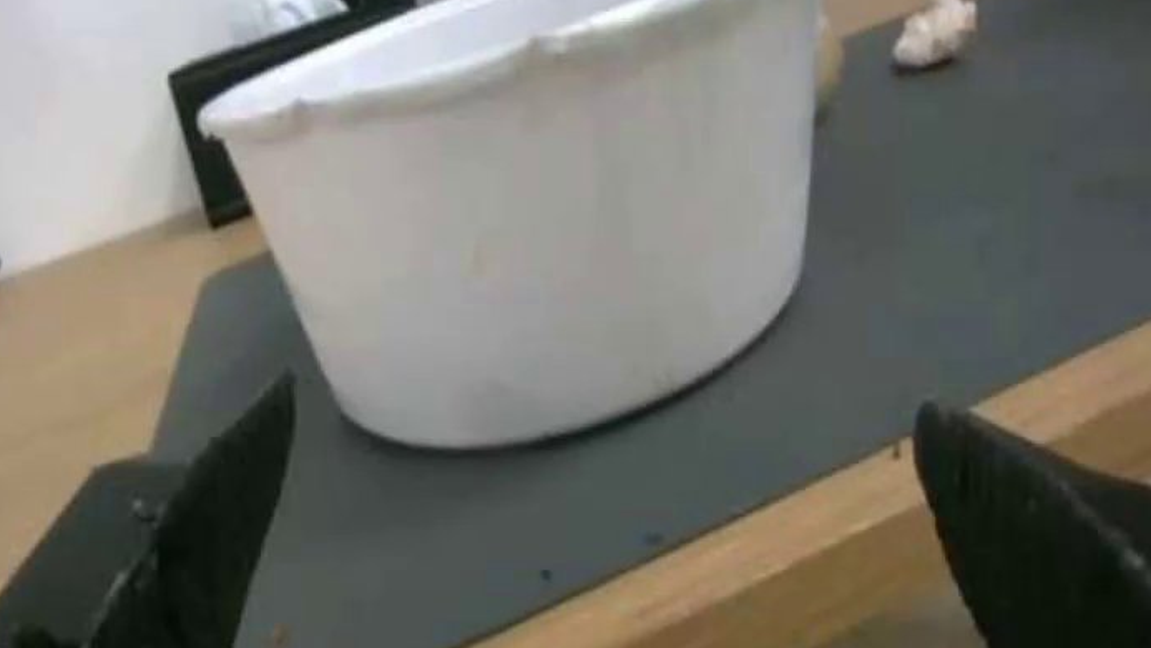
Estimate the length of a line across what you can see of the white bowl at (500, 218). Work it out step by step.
Physical size ≈ 17.6 cm
Opposite edges: (289, 289), (813, 114)
Size in the image = √((813 - 289)² + (289 - 114)²) = 552 px
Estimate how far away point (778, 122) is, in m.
0.24
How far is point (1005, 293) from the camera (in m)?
0.26
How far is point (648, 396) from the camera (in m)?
0.25
